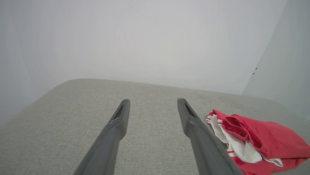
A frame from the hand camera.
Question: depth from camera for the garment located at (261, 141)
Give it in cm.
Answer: It's 22.1 cm away.

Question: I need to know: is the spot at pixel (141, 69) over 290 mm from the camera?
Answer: yes

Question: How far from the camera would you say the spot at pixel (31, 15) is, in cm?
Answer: 51.7 cm, roughly.

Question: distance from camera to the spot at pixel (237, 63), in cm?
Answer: Around 72.3 cm.

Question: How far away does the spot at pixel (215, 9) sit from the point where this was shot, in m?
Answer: 0.575 m, roughly.

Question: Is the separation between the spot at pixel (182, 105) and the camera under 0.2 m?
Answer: yes

